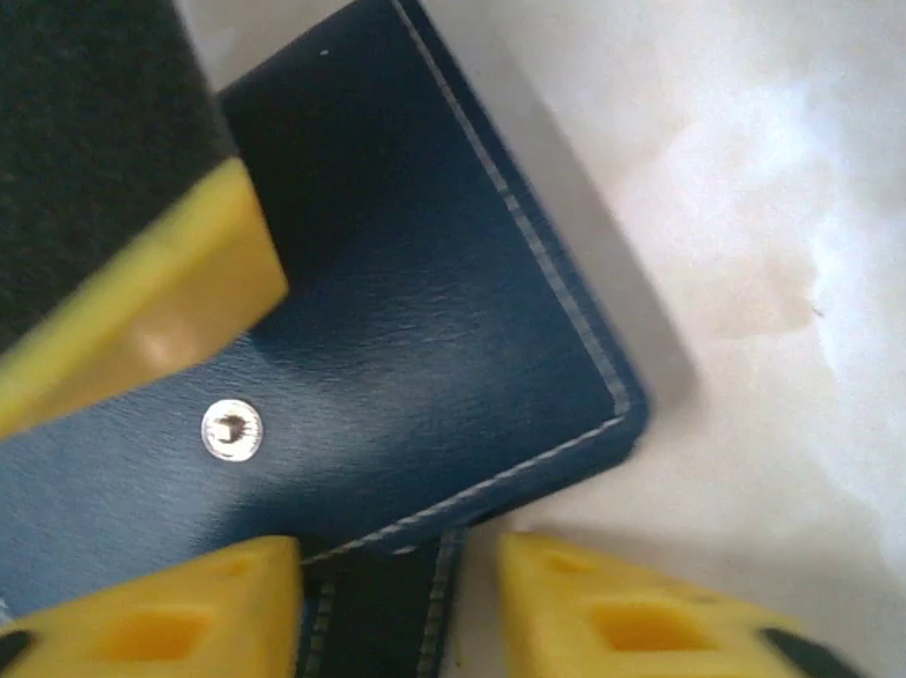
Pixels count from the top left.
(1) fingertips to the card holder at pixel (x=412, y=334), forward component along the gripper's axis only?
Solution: 0.8 cm
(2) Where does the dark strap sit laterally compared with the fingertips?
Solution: left 0.3 cm
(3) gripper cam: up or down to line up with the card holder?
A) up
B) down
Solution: A
